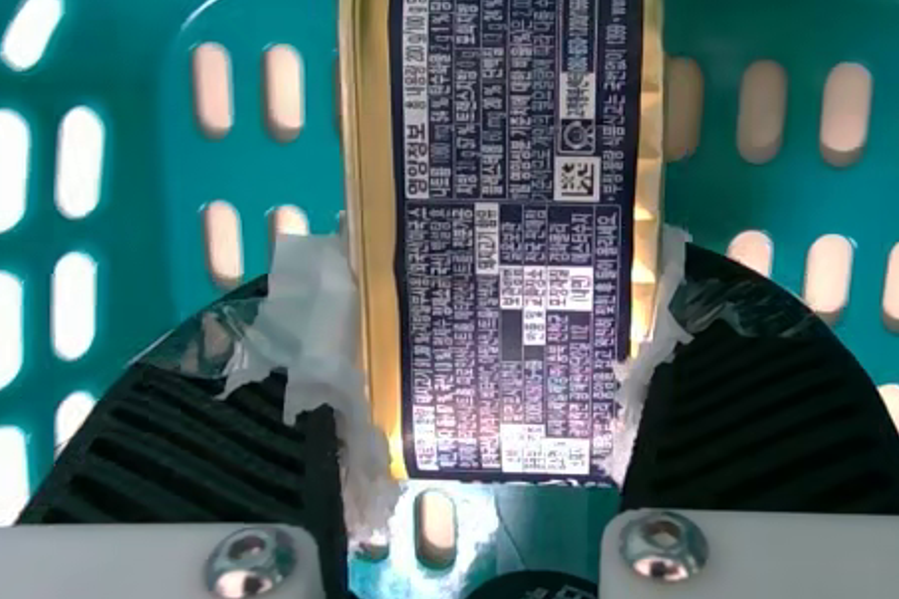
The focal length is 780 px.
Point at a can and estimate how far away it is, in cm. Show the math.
Location: (503, 74)
Edge pixels: (348, 210), (659, 210)
Size in pixels = 659 − 348 = 311 px
Physical size ≈ 5.0 cm
Depth = focal length × physical size / size in pixels = 780 × 5.0 / 311 = 12.5 cm
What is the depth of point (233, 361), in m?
0.10
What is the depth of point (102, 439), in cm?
8.9
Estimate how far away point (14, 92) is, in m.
0.15
